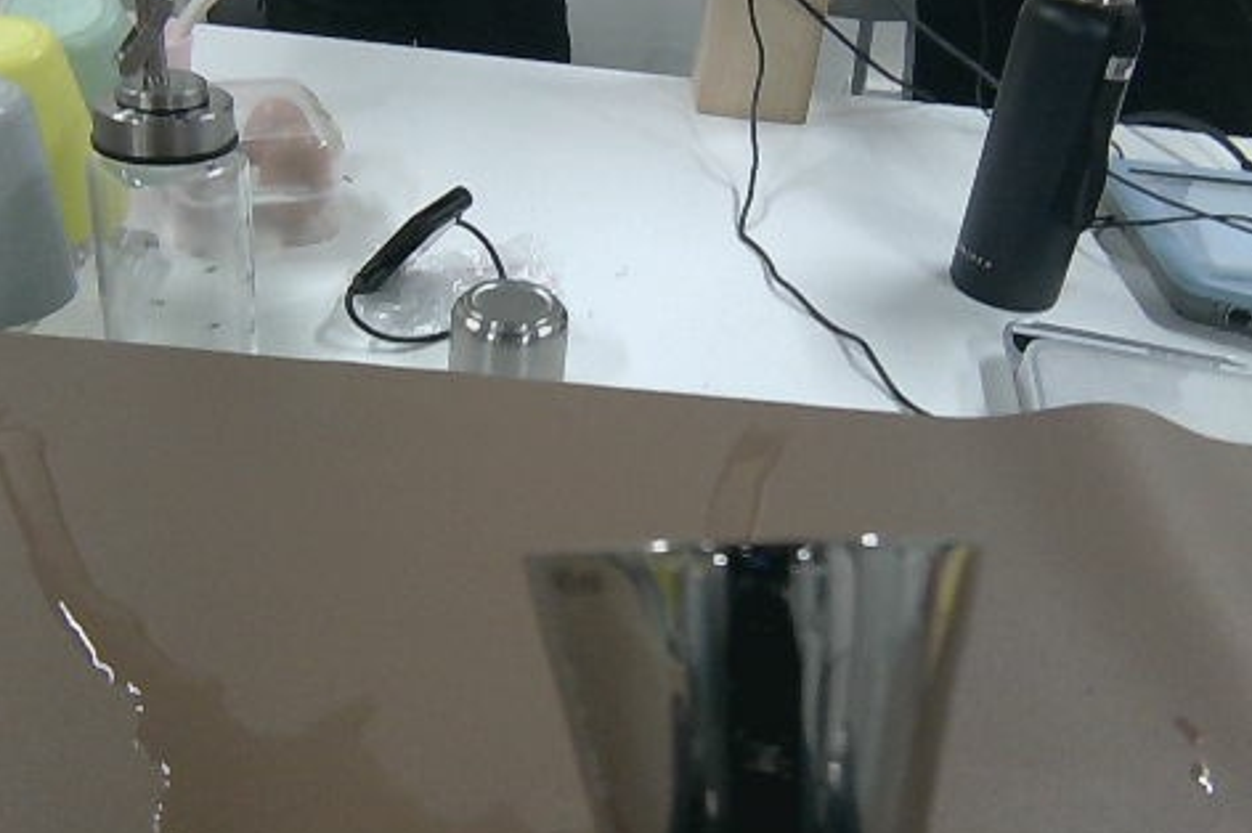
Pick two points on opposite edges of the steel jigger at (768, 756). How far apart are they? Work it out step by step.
Real size ≈ 3.8 cm
Edges: (576, 756), (940, 756)
Size in pixels = 940 − 576 = 364 px
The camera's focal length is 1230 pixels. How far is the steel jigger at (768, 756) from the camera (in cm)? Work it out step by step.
Depth = focal length × real size ÷ size in pixels = 1230 × 3.8 ÷ 364 = 12.8 cm
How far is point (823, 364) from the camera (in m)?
0.692
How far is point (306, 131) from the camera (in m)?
0.723
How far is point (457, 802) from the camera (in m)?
0.285
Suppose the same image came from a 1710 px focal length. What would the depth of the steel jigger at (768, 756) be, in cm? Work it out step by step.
Depth = focal length × real size ÷ size in pixels = 1710 × 3.8 ÷ 364 = 17.9 cm
